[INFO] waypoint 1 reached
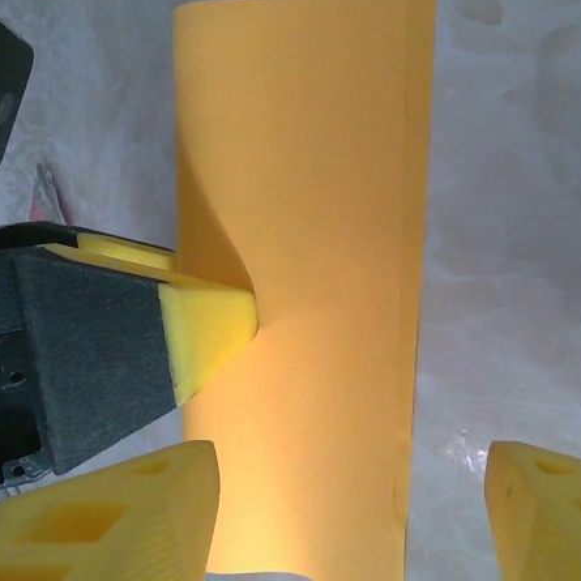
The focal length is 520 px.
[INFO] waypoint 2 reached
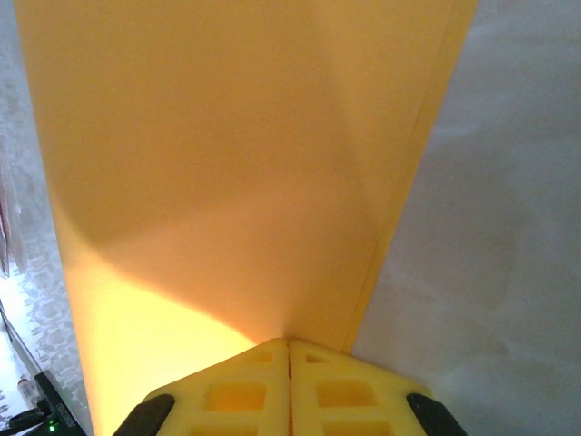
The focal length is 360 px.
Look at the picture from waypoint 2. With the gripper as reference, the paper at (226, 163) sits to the left.
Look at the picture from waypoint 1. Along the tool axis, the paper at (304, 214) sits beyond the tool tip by 3.4 inches.
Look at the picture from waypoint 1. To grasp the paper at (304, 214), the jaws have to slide left.
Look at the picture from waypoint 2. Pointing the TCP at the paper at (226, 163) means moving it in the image up.
